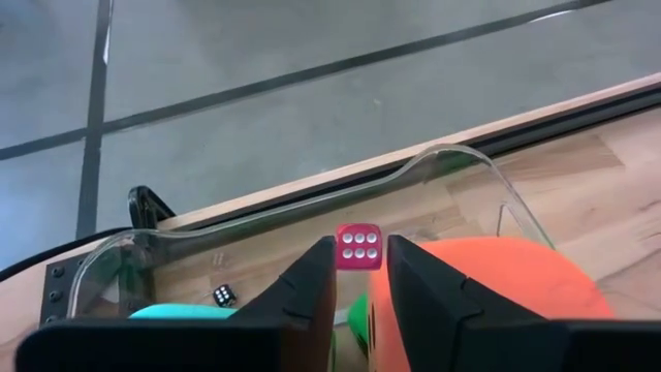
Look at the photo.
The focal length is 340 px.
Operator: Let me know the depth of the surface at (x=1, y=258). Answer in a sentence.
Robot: The surface at (x=1, y=258) sits 47 in from the camera.
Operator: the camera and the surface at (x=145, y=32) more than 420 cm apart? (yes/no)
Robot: No.
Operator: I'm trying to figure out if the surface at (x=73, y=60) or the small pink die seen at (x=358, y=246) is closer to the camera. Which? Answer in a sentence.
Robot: Of the surface at (x=73, y=60) and the small pink die seen at (x=358, y=246), the lower depth value goes to the small pink die seen at (x=358, y=246).
